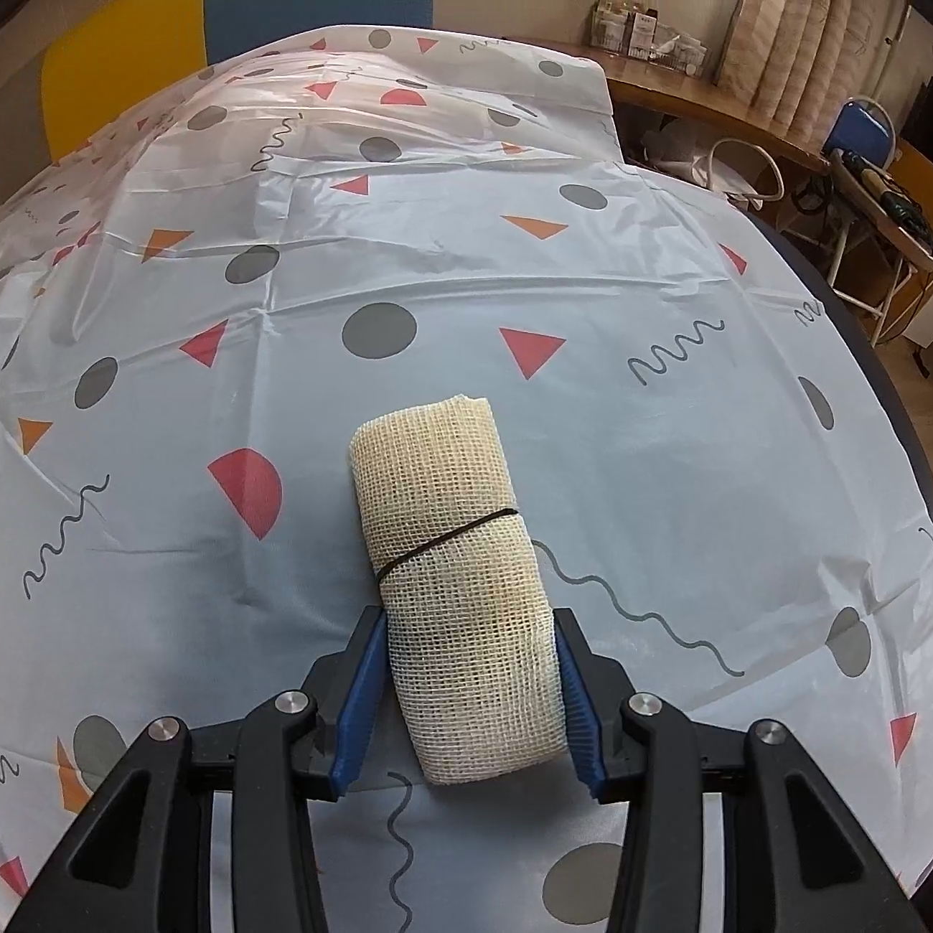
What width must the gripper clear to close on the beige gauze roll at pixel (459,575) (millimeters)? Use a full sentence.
Measured across, the beige gauze roll at pixel (459,575) comes to 43 millimeters.

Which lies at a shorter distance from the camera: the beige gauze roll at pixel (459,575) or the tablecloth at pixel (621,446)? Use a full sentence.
Looking at the beige gauze roll at pixel (459,575) and the tablecloth at pixel (621,446), what sits nearer the lens is the beige gauze roll.

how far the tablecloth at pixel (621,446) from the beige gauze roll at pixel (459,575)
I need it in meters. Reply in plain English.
Straight-line distance, the tablecloth at pixel (621,446) to the beige gauze roll at pixel (459,575): 0.082 meters.

